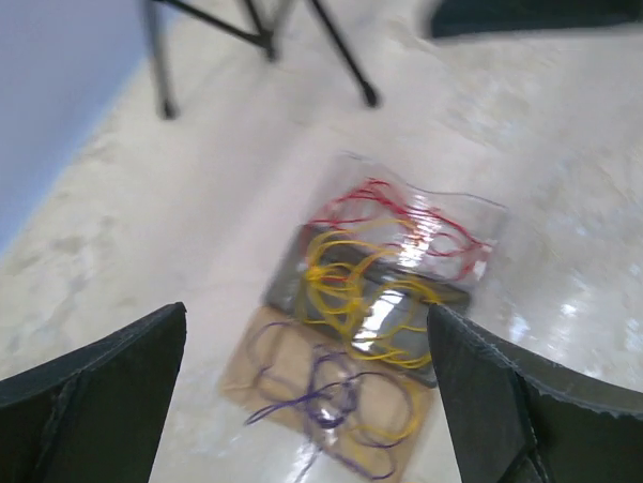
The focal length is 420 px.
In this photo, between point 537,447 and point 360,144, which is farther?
point 360,144

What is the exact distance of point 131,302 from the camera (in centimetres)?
46.2

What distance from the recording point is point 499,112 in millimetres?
446

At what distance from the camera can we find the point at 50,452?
0.075m

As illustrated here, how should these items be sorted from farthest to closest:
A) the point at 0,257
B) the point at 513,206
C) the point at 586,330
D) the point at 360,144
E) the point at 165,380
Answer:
the point at 0,257 > the point at 360,144 > the point at 513,206 > the point at 586,330 > the point at 165,380

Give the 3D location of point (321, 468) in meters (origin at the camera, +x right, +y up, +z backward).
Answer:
(0.000, -0.204, -0.371)

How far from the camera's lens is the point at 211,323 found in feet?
1.429

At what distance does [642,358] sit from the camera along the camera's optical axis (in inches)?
13.68

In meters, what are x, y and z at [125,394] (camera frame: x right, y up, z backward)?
(-0.049, -0.038, -0.103)

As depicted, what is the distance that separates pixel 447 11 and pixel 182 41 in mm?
513

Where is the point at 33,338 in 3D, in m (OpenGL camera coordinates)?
(-0.326, -0.110, -0.472)

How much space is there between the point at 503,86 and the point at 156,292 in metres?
0.445

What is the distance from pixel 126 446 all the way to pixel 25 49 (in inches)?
21.76

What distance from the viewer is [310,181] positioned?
0.465 metres

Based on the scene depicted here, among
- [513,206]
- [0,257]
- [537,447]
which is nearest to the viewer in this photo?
[537,447]

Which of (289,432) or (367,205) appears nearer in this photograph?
(289,432)

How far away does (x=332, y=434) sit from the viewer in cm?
37.8

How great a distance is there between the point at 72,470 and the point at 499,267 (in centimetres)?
38.3

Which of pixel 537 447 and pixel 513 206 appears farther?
pixel 513 206

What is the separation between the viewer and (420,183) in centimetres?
43.8

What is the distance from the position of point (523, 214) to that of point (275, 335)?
0.896 ft

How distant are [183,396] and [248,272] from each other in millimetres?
140

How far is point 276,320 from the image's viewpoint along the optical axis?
0.363m
